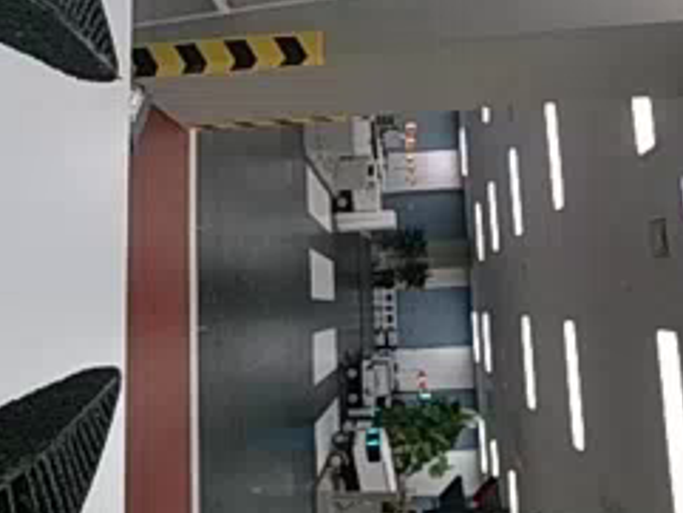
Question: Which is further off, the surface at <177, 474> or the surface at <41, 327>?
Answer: The surface at <177, 474>

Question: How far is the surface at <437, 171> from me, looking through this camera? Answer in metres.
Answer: Approximately 9.44 metres

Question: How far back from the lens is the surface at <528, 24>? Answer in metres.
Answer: Approximately 2.09 metres

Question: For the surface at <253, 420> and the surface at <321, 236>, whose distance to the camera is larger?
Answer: The surface at <321, 236>

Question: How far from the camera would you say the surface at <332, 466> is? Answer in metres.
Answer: Approximately 7.36 metres

